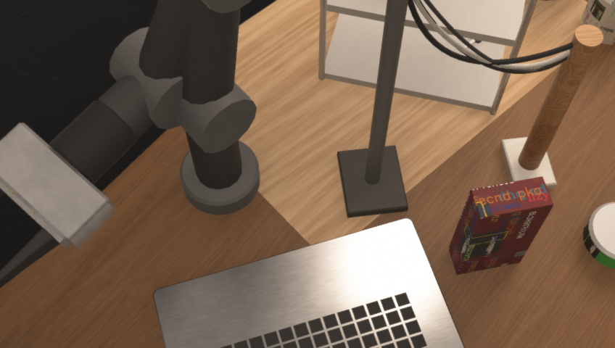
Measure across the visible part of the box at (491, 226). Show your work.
Real span: about 12.0 cm
Endpoints: (454, 234), (547, 216)
Span in pixels = sqrt((547 - 454)^2 + (234 - 216)^2) = 95 px
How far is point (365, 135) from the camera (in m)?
1.146
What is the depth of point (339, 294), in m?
1.018
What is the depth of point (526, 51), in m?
1.218
